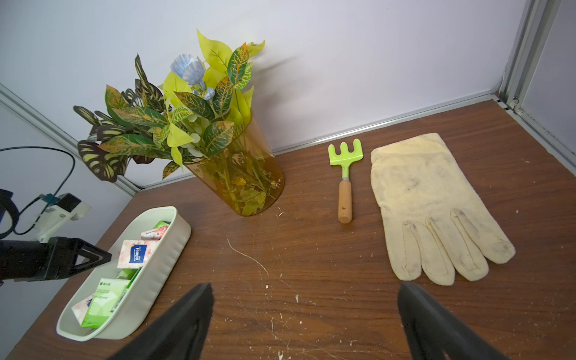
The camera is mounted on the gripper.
**Question:** If each half of the frame held a separate inventory, which half's inventory, right or left, would contain the soiled glove? Answer in JSON.
**Answer:** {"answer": "right"}

**Question:** To make the centring error on the soiled glove worse, should the camera be rotated right or left? Answer in JSON.
**Answer:** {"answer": "left"}

